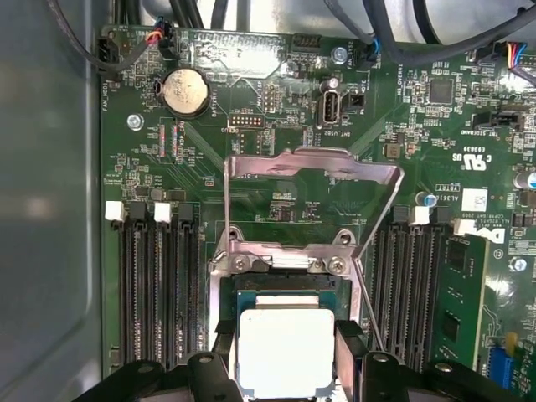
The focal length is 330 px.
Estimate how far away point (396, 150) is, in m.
0.16
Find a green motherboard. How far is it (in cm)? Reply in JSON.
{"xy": [453, 295], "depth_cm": 15.5}
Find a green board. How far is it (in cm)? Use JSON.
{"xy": [265, 79], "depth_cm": 15.8}
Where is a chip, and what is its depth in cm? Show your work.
Position in the image: (440, 87)
Edge pixels: (440, 79), (440, 103)
Span in pixels = 103 - 79 = 24 px
Real span ≈ 1.2 cm
Distance = focal length * real span / span in pixels = 330 * 1.2 / 24 = 16.5 cm
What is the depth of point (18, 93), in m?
0.10
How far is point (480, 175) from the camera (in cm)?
16.8
